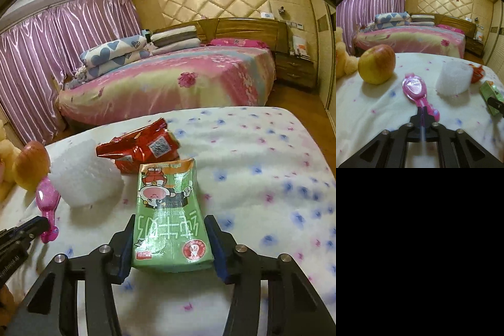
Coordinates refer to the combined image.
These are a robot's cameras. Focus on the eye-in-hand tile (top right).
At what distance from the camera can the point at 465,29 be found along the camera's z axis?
62.07 inches

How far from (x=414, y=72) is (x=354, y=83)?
0.537 feet

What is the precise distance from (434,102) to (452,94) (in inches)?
1.44

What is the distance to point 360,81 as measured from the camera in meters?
0.161

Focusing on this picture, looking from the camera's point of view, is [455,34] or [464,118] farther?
[455,34]

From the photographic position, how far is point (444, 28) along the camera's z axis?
5.063 ft

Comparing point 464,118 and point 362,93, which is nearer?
point 464,118

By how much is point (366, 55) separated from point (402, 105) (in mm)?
109

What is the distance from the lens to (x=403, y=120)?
0.108 m

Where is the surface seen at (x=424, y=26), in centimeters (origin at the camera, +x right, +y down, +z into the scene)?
(8.0, -109.9, 122.2)

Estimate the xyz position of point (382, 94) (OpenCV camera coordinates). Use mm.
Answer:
(-72, 19, 140)

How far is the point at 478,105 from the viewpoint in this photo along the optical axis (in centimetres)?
13.1

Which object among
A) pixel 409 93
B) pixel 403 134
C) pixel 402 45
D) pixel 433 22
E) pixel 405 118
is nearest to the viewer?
pixel 403 134

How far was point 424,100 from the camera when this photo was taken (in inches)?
5.12

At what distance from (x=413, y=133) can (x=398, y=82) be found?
0.374 feet

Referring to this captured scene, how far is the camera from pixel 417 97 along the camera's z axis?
130 millimetres

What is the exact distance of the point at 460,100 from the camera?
0.142m
